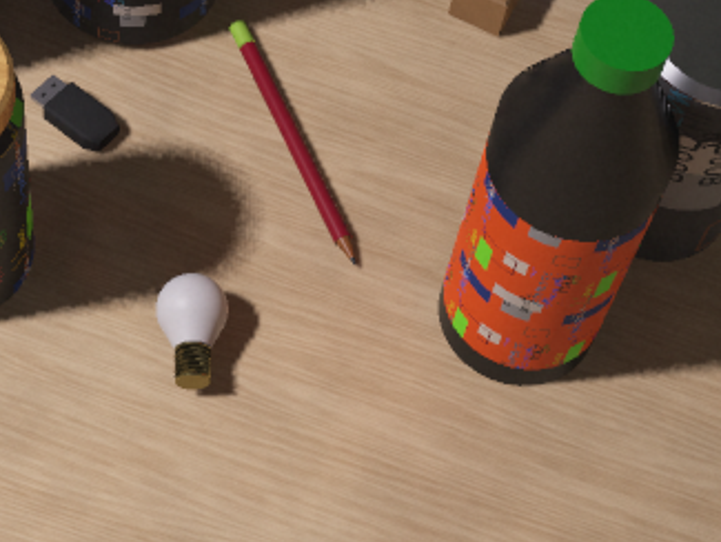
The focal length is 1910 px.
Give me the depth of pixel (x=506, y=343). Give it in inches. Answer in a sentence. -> It's 28.3 inches away.
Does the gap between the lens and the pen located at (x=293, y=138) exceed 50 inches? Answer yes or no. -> No.
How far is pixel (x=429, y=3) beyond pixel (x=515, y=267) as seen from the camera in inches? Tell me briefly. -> Roughly 6.2 inches farther from the camera.
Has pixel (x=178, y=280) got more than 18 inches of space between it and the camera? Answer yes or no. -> Yes.
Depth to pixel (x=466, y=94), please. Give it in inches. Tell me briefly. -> Estimated at 31.9 inches.
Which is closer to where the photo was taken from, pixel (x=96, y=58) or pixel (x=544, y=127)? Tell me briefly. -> Going with pixel (x=544, y=127).
